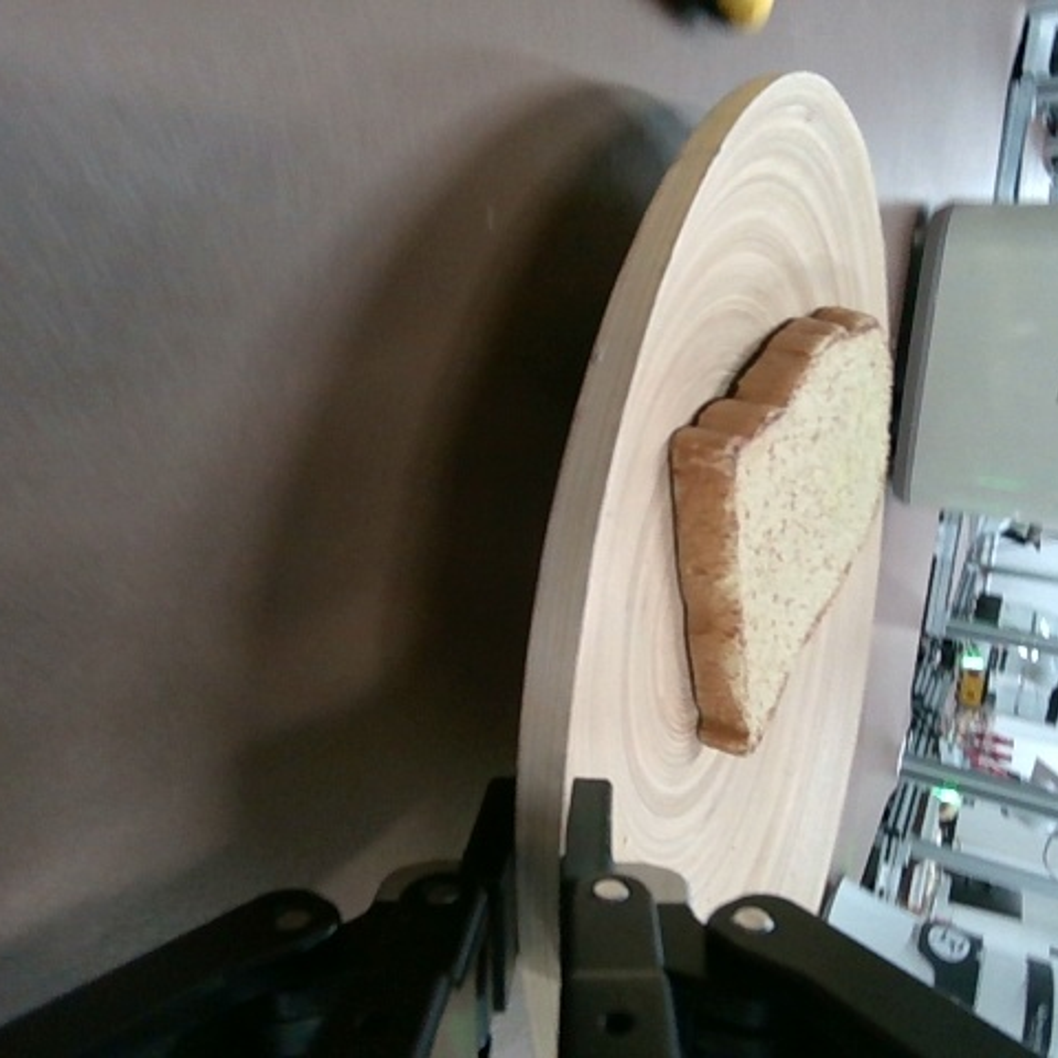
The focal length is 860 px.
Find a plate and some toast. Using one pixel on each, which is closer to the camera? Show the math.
Plate: pixel (613, 640), depth: about 19.4 cm
Toast: pixel (779, 516), depth: about 23.8 cm
Comparison: 19.4 < 23.8
Closer: plate
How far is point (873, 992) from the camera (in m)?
0.10
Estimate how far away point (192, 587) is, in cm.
12.4
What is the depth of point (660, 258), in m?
0.15
